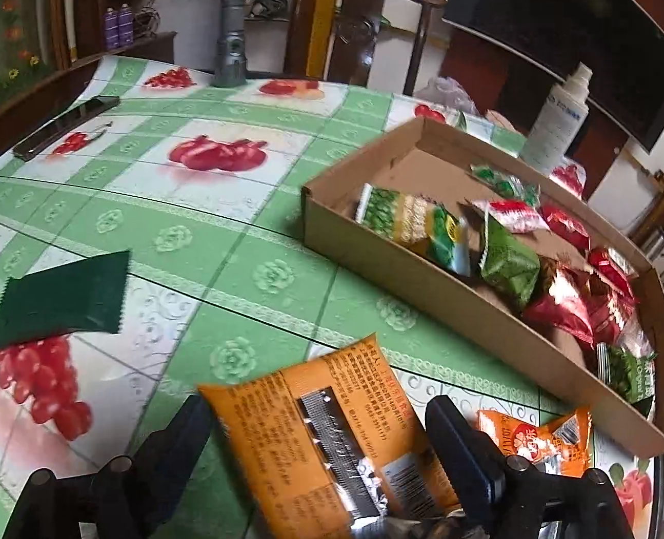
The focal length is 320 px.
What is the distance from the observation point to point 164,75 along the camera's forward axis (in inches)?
14.72

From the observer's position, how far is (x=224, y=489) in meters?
0.09

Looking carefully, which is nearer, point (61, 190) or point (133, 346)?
point (133, 346)

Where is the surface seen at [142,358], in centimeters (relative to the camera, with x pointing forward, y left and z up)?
(12.0, 8.6, -3.8)

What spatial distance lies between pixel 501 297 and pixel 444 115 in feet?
0.93

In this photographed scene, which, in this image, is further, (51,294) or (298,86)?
(298,86)

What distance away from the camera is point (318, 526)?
0.252ft

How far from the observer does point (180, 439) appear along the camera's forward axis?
74 mm

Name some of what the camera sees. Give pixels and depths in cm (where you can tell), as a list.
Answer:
- spray bottle (557, 121)
- orange snack packet (319, 454): 9.4 cm
- cardboard box (416, 269): 14.3 cm
- dark green packet (62, 300): 12.0 cm

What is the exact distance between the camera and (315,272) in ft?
0.56

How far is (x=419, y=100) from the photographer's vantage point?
0.37 meters

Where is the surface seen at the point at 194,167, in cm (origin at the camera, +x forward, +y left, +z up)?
(22.2, 10.5, 8.3)

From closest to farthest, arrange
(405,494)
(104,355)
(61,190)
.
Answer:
1. (405,494)
2. (104,355)
3. (61,190)

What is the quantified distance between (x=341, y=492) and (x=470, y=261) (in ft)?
0.52

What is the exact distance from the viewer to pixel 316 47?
1076mm

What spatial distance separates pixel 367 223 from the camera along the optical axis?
18.1 cm

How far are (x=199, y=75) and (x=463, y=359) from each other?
499mm

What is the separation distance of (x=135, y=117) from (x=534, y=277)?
41.0cm
